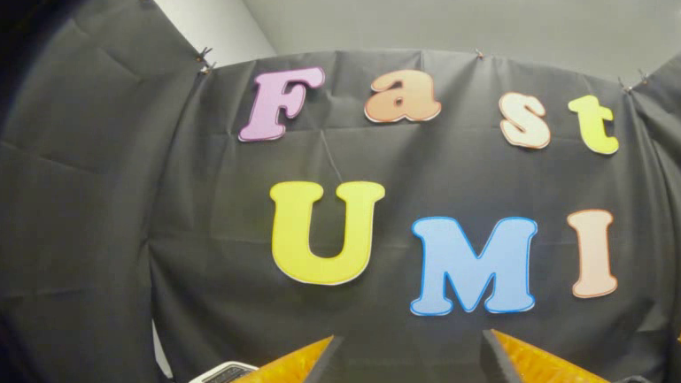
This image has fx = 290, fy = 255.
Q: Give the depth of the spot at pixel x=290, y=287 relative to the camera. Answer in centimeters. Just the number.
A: 81.4
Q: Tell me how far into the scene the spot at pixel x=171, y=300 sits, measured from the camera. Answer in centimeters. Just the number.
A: 86.0
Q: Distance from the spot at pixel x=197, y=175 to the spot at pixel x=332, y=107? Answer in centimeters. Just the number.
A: 58.2
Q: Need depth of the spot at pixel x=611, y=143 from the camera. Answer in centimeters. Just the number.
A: 71.6
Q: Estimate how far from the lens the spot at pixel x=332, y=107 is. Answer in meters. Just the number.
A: 0.989
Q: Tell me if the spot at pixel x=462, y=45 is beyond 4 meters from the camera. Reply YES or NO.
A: NO
